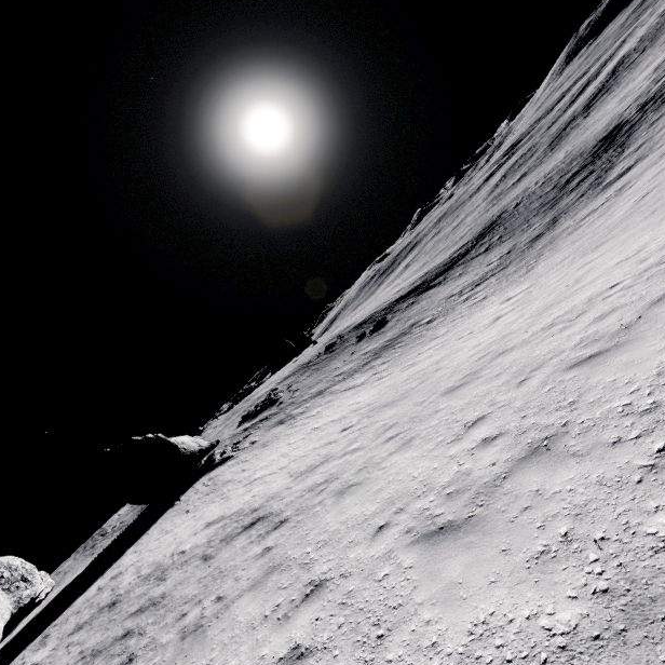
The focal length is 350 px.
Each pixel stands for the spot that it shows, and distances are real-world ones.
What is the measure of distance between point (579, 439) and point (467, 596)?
242cm

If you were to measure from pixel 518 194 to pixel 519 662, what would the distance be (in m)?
51.4

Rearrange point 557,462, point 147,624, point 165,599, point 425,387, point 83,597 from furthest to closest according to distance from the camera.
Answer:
1. point 83,597
2. point 425,387
3. point 165,599
4. point 147,624
5. point 557,462

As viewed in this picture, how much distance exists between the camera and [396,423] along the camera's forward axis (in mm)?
10739

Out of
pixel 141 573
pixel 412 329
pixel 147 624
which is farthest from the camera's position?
pixel 412 329

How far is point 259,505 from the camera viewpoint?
40.2 ft

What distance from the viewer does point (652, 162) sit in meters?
20.5

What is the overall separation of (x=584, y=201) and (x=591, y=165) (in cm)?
879

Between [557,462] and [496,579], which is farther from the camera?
[557,462]

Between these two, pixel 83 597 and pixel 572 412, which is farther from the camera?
pixel 83 597

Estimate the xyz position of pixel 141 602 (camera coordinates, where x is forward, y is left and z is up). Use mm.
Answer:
(10773, 5952, -8452)

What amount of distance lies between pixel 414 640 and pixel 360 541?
2436 mm

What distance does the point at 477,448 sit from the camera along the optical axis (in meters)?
5.98

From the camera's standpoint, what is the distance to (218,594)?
7796 mm

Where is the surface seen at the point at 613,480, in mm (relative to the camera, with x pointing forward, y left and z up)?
(3581, -2896, -1531)

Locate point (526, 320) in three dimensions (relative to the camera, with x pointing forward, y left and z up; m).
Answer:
(11.94, -6.67, 0.42)

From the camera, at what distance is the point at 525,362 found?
8266 millimetres

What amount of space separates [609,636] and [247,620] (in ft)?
18.7

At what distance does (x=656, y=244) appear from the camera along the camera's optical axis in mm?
9402

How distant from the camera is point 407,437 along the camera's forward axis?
896cm

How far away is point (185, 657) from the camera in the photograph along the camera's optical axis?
629cm

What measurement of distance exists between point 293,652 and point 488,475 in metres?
3.52

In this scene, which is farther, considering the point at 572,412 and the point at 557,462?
the point at 572,412
